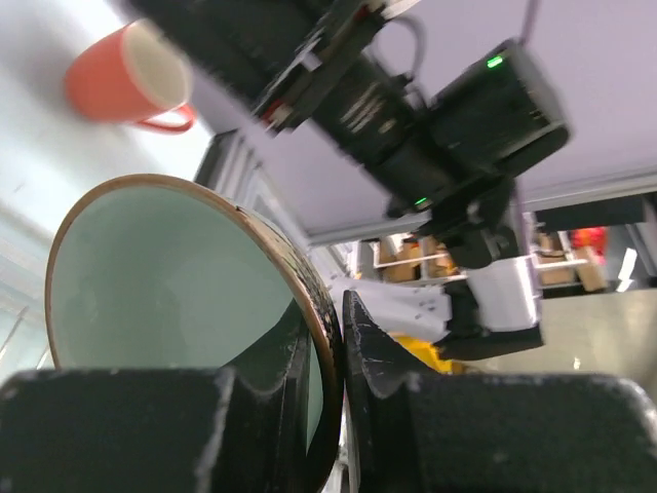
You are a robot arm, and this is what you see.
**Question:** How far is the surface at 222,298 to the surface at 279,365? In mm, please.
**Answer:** Approximately 91mm.

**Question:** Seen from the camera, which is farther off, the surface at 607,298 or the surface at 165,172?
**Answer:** The surface at 607,298.

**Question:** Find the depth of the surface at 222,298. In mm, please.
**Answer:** Approximately 164mm.

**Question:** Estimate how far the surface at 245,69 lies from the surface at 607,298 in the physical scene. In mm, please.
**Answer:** Approximately 3895mm.

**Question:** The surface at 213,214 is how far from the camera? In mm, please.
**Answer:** Approximately 138mm.

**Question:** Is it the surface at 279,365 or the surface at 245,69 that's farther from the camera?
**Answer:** The surface at 245,69.

